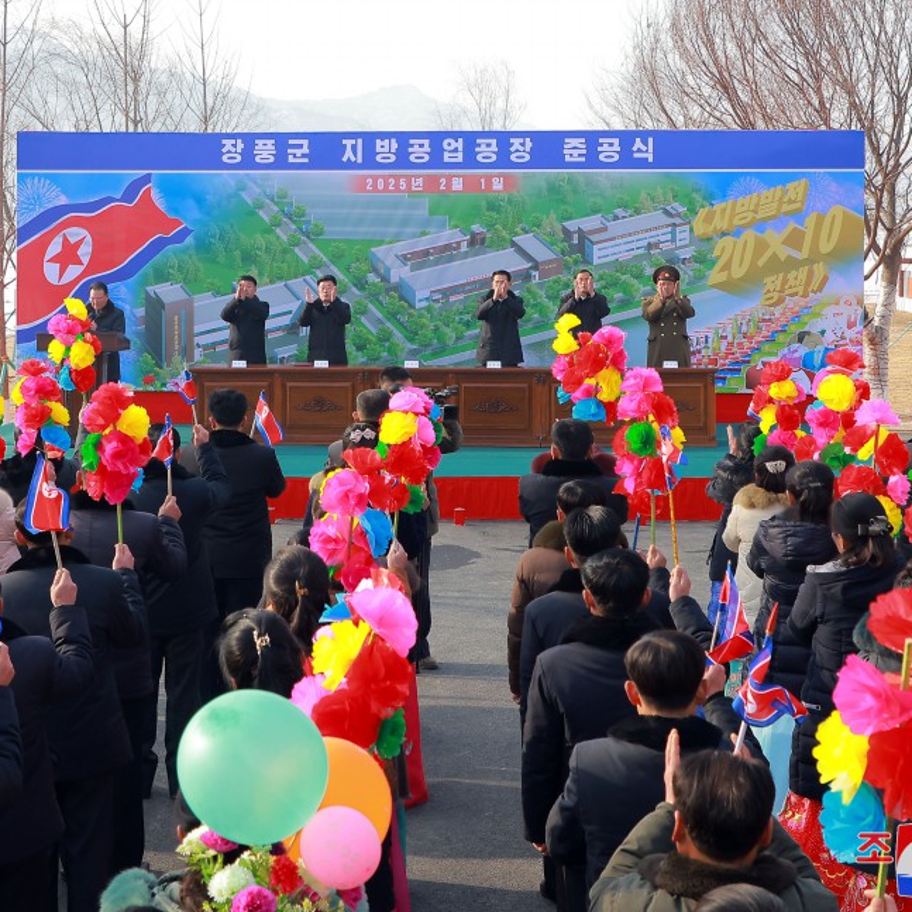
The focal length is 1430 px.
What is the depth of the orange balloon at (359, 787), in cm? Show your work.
Edge pixels: (323, 738), (383, 837)
Physical size ≈ 21.4 cm
Size in the image = √((383 − 323)² + (837 − 738)²) = 116 px
Distance = focal length × physical size ÷ size in the image = 1430 × 21.4 ÷ 116 = 263.8 cm
